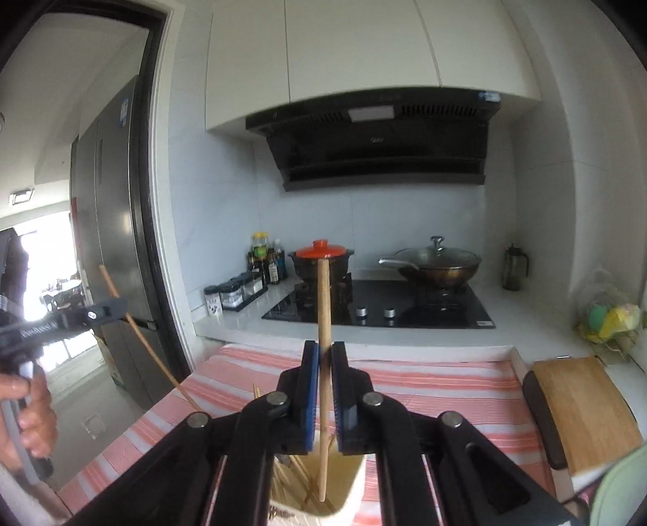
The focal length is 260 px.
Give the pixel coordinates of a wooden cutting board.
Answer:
(585, 409)

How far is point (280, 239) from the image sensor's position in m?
1.28

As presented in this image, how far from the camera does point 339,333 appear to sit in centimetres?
70.3

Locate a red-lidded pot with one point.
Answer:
[319,253]

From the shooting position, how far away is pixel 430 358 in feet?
1.91

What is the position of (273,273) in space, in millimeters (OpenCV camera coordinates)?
(-237, 49, 1191)

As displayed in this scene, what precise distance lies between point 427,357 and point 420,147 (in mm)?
733

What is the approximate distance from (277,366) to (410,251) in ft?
1.88

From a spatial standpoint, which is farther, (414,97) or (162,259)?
(162,259)

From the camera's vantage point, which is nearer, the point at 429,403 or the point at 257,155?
the point at 429,403

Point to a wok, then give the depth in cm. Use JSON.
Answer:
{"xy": [438, 265], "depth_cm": 71.5}

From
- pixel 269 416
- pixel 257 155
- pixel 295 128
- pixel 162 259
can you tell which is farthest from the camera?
pixel 257 155

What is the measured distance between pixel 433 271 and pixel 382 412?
0.71 meters

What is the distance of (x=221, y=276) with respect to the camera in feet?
3.24

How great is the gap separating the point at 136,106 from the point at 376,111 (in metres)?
0.85

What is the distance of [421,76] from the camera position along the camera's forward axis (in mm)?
591

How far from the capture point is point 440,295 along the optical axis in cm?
77.3

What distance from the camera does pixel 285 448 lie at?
6.2 cm

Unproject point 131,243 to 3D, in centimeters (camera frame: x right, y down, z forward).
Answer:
(-72.7, -8.7, 77.0)

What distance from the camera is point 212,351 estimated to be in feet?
2.76
